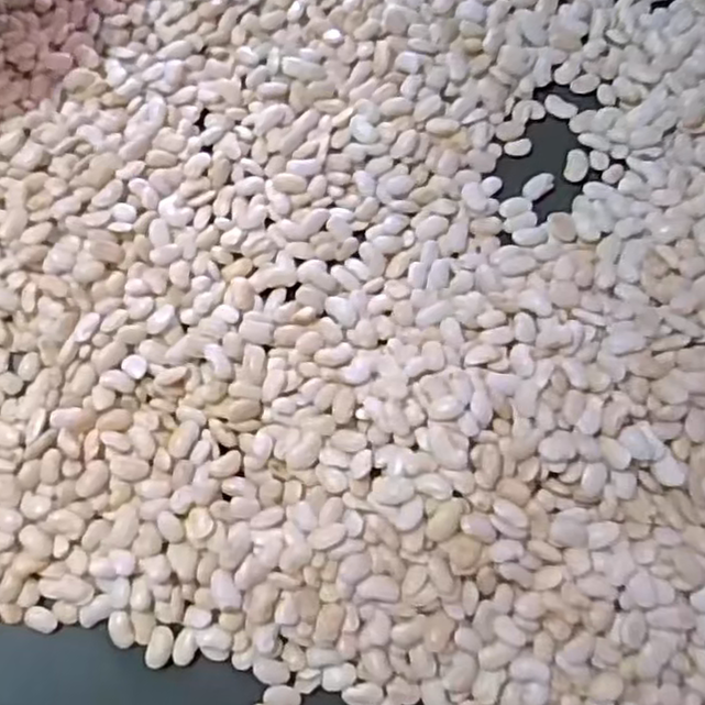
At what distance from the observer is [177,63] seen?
501 mm

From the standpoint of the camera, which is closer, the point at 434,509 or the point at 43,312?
the point at 434,509

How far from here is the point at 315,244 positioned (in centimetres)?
47.2

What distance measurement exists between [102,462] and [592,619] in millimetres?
264

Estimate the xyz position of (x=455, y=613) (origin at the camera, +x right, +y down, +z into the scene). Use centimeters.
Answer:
(5.0, 12.9, 39.8)

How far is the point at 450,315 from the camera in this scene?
44.8cm

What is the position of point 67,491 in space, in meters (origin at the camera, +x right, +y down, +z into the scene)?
(-0.156, 0.075, 0.413)

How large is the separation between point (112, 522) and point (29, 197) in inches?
8.18

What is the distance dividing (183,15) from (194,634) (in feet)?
1.281

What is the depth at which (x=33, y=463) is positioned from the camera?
0.414 metres

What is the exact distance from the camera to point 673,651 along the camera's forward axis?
1.302ft

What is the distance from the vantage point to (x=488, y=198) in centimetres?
48.6

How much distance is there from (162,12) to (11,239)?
188 millimetres

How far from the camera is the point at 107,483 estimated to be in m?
0.419

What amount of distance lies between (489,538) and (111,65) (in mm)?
377

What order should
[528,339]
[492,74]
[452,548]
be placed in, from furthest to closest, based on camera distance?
[492,74] > [528,339] > [452,548]

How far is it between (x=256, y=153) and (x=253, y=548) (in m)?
0.248

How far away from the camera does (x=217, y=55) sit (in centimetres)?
50.7

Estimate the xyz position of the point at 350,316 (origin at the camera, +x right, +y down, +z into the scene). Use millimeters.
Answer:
(-2, -22, 456)

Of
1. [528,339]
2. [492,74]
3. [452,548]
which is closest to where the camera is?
[452,548]

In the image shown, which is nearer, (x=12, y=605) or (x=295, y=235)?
(x=12, y=605)

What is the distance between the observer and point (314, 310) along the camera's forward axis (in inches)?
17.85

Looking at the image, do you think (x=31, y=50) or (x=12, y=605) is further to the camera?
(x=31, y=50)
